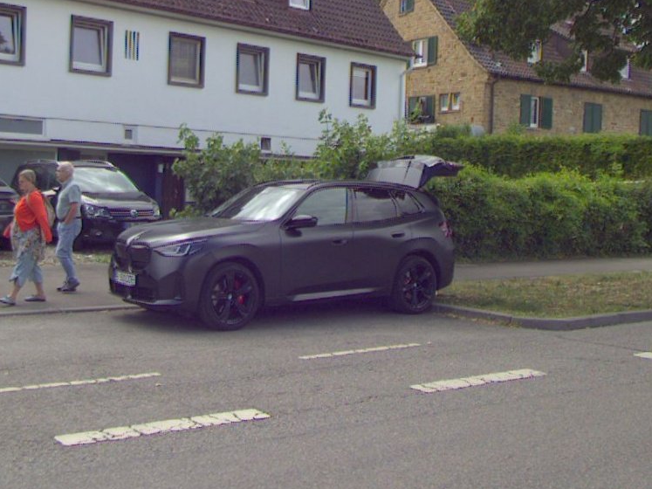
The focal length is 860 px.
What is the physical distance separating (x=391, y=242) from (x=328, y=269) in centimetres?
106

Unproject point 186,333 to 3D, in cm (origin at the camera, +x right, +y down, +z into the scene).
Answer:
(-145, 88, 881)

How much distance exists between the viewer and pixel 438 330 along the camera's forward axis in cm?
940

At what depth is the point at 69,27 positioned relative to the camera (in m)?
21.8

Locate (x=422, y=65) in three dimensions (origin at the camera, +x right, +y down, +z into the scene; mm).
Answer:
(4519, -8300, 41481)

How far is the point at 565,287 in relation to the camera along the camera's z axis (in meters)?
13.1

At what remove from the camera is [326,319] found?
992cm

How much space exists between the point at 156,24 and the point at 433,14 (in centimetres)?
2009

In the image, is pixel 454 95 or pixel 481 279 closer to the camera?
pixel 481 279

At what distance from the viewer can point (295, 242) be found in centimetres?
1011

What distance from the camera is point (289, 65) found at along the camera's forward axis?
27343mm

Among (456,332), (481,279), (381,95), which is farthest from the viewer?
(381,95)

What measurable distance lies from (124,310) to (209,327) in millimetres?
1519

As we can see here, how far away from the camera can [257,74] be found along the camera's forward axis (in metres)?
26.6

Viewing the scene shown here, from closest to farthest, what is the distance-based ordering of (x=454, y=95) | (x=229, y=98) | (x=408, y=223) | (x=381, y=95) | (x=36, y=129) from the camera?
(x=408, y=223)
(x=36, y=129)
(x=229, y=98)
(x=381, y=95)
(x=454, y=95)

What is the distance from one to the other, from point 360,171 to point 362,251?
213 inches

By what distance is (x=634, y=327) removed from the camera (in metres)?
10.0

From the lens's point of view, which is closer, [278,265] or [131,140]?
[278,265]

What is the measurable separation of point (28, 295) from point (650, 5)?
10.8 meters

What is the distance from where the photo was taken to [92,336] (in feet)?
27.7

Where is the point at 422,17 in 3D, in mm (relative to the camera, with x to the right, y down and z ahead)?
(4575, -10474, 41360)

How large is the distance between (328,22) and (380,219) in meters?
18.7
